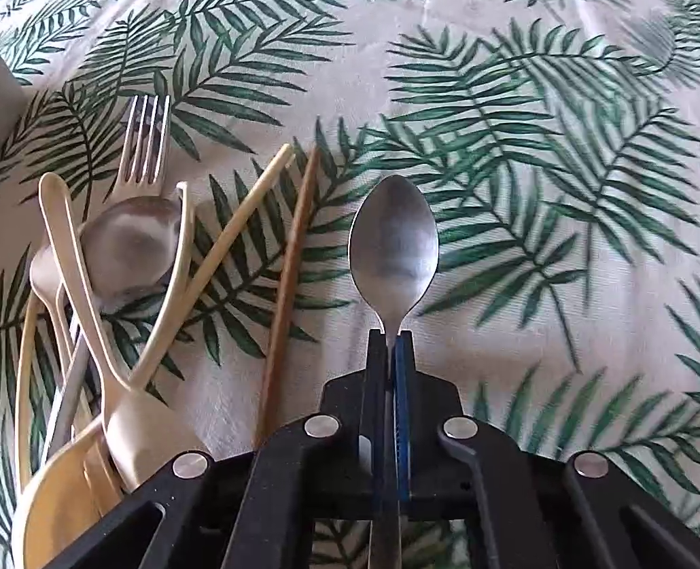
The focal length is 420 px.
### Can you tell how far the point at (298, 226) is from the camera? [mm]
151

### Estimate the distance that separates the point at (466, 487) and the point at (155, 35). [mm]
273

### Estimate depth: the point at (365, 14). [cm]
20.2

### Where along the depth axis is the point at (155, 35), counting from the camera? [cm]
20.5

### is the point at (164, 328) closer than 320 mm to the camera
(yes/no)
Yes

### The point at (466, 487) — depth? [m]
0.072

